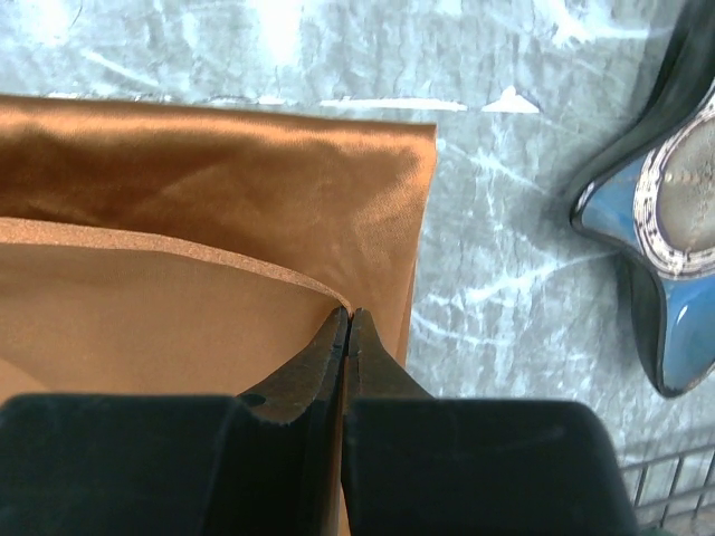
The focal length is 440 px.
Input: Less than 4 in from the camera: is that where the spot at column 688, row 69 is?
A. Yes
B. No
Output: B. No
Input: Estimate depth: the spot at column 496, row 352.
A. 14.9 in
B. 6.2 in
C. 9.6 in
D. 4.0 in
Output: C. 9.6 in
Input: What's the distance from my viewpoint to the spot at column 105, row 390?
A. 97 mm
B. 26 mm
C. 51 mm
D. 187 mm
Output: D. 187 mm
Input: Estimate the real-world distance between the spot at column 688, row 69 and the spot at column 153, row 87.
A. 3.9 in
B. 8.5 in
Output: B. 8.5 in
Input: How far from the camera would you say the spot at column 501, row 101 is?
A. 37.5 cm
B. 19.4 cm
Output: B. 19.4 cm
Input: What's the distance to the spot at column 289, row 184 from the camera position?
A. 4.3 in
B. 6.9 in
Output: B. 6.9 in
